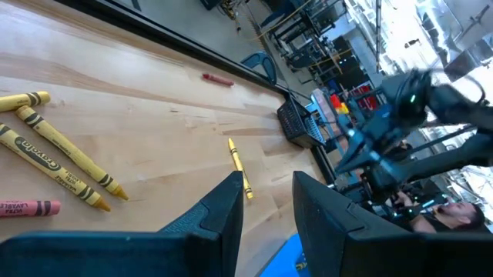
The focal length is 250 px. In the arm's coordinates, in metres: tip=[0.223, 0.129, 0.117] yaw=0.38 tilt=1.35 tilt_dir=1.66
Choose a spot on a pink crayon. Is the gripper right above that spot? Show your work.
Pink crayon: pixel (14, 208)
Going straight down, the gripper lands at: (101, 266)
Gap right in the picture ≈ -0.062 m
Gap up in the picture ≈ 0.009 m
Picture right, in the arm's axes = (cos(yaw), sin(yaw)) = (cos(0.38), sin(0.38)) = (0.929, 0.371)
Picture up, in the arm's axes = (-sin(yaw), cos(yaw)) = (-0.371, 0.929)
Move = gap right * picture right + gap up * picture up = -0.062 * (0.929, 0.371) + 0.009 * (-0.371, 0.929) = (-0.061, -0.015) m
Goal = tip + move = (0.223, 0.129) + (-0.061, -0.015) = (0.162, 0.114) m
Distance to move = sqrt((-0.061)^2 + (-0.015)^2) = 0.063 m
Lined up (within 0.02 m)? 0.063 >= 0.02, so no
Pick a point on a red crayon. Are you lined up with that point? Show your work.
Red crayon: pixel (208, 76)
Going straight down, the gripper lands at: (101, 266)
Gap right in the picture ≈ 0.033 m
Gap up in the picture ≈ 0.315 m
Picture right, in the arm's axes = (cos(yaw), sin(yaw)) = (cos(0.38), sin(0.38)) = (0.929, 0.371)
Picture up, in the arm's axes = (-sin(yaw), cos(yaw)) = (-0.371, 0.929)
Move = gap right * picture right + gap up * picture up = 0.033 * (0.929, 0.371) + 0.315 * (-0.371, 0.929) = (-0.086, 0.305) m
Goal = tip + move = (0.223, 0.129) + (-0.086, 0.305) = (0.137, 0.434) m
Distance to move = sqrt((-0.086)^2 + 0.305^2) = 0.317 m
Lined up (within 0.02 m)? 0.317 >= 0.02, so no
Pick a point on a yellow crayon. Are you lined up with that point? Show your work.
Yellow crayon: pixel (26, 114)
Going straight down, the gripper lands at: (101, 266)
Gap right in the picture ≈ -0.092 m
Gap up in the picture ≈ 0.066 m
Picture right, in the arm's axes = (cos(yaw), sin(yaw)) = (cos(0.38), sin(0.38)) = (0.929, 0.371)
Picture up, in the arm's axes = (-sin(yaw), cos(yaw)) = (-0.371, 0.929)
Move = gap right * picture right + gap up * picture up = -0.092 * (0.929, 0.371) + 0.066 * (-0.371, 0.929) = (-0.110, 0.027) m
Goal = tip + move = (0.223, 0.129) + (-0.110, 0.027) = (0.113, 0.156) m
Distance to move = sqrt((-0.110)^2 + 0.027^2) = 0.113 m
Lined up (within 0.02 m)? 0.113 >= 0.02, so no
